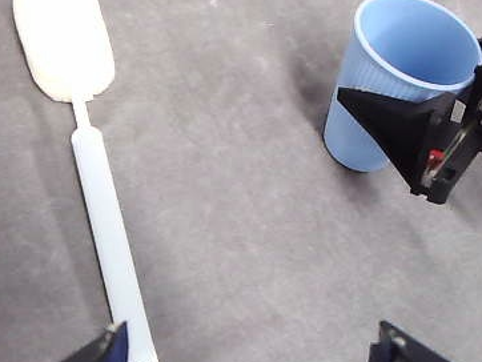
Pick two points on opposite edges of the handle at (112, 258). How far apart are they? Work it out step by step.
Actual size ≈ 1.8 cm
Opposite edges: (100, 262), (131, 254)
Size in the image = √((131 − 100)² + (262 − 254)²) = 32 px
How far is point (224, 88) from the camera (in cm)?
46.5
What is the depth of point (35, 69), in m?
0.385
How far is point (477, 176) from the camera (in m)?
0.498
